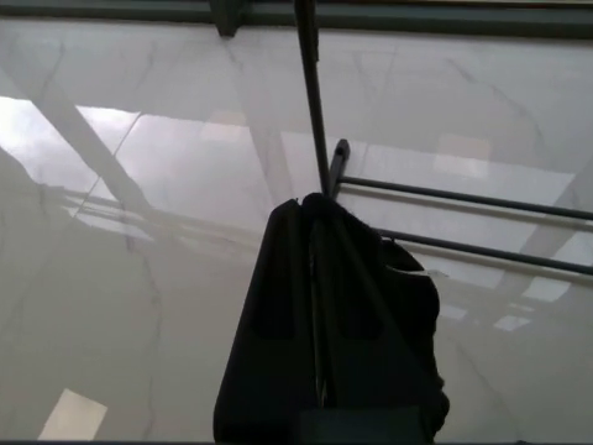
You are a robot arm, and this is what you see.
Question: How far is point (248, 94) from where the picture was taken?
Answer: The distance between the lens and point (248, 94) is 1.38 metres.

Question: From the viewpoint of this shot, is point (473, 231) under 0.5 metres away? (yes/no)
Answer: no

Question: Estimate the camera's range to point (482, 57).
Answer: The z-distance from the camera to point (482, 57) is 1.34 metres.

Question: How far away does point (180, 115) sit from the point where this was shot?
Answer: From the lens, point (180, 115) is about 1.37 metres away.

